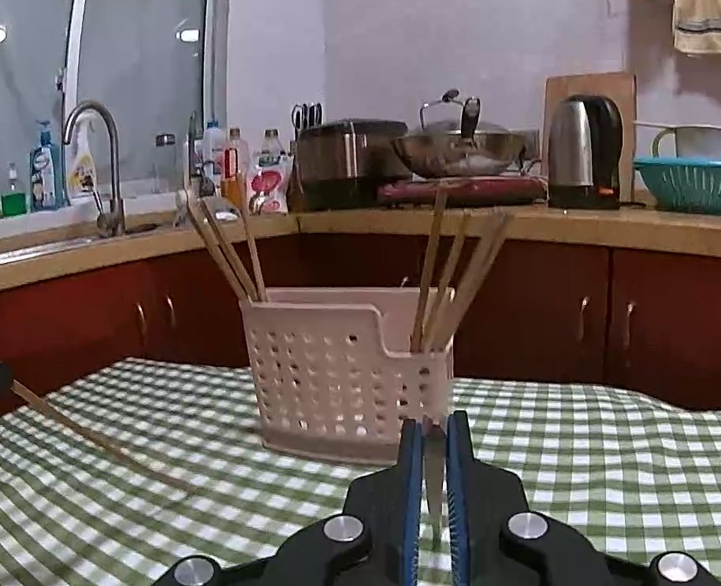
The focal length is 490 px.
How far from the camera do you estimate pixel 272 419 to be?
1.472 ft

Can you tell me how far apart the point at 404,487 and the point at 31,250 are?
4.291ft

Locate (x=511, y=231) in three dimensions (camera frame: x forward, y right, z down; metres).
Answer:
(0.727, 0.234, -0.097)

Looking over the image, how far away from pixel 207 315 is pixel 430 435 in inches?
36.96

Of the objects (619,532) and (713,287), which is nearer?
(619,532)

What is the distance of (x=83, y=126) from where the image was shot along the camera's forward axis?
4.162 ft

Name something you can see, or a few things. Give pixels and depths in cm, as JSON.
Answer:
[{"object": "checked cloth", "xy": [667, 530], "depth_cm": 26.2}]

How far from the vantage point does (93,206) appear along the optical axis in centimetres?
129.1

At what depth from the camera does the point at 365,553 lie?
0.076 metres

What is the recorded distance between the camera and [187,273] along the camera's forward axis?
95.2 centimetres

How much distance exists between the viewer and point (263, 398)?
44.3 centimetres

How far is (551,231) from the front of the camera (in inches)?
26.70

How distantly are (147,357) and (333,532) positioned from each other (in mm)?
919

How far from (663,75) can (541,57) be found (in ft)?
1.167

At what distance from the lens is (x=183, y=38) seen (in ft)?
5.181

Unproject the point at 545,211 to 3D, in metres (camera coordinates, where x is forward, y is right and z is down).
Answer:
(0.772, 0.310, -0.141)

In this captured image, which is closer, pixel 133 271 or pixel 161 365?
pixel 161 365
